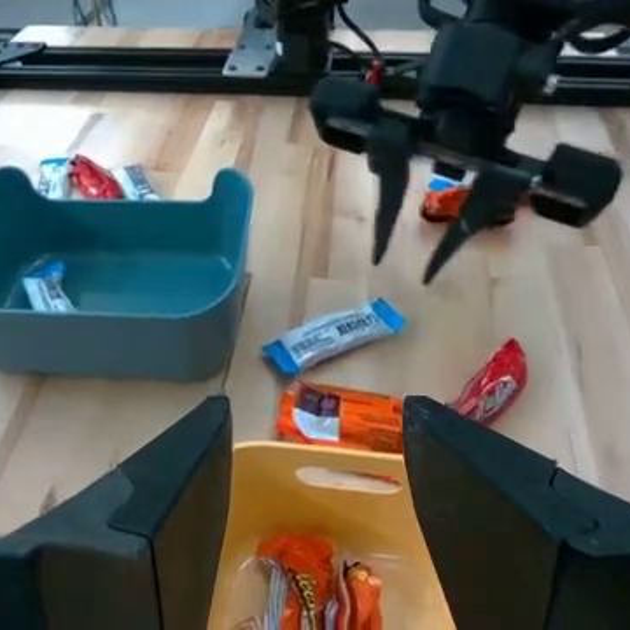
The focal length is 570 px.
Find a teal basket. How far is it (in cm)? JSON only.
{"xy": [151, 254], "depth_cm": 43.9}
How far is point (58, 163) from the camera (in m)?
0.546
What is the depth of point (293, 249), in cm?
45.2
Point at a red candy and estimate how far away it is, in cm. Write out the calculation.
Pixel: (494, 387)
Endpoints: (482, 372), (514, 401)
Span in pixels = sqrt((514 - 482)^2 + (401 - 372)^2) = 43 px
Physical span ≈ 2.5 cm
Distance = focal length * physical span / span in pixels = 570 * 2.5 / 43 = 33.1 cm
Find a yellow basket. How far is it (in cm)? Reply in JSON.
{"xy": [307, 489], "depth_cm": 26.2}
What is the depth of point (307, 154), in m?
0.541
